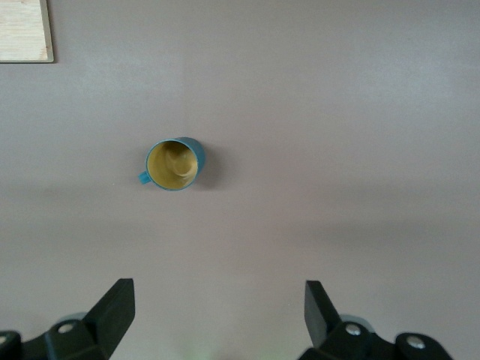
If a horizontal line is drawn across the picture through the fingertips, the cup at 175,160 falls above it.
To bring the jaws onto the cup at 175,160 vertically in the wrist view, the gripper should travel 2.1 in up.
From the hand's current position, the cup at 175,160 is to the left.
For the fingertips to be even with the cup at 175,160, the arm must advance 15.3 in.
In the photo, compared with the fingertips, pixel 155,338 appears lower.
